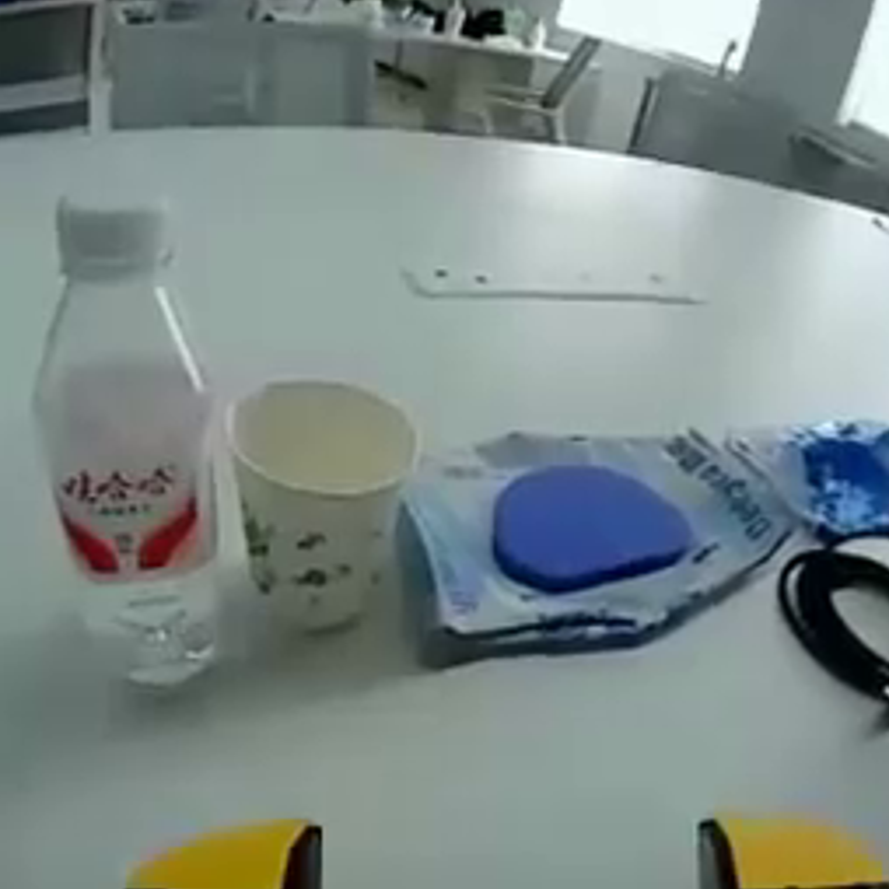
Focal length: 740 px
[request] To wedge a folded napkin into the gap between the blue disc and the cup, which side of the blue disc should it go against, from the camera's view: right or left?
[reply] Left
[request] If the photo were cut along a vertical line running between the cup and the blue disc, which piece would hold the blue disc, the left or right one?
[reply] Right
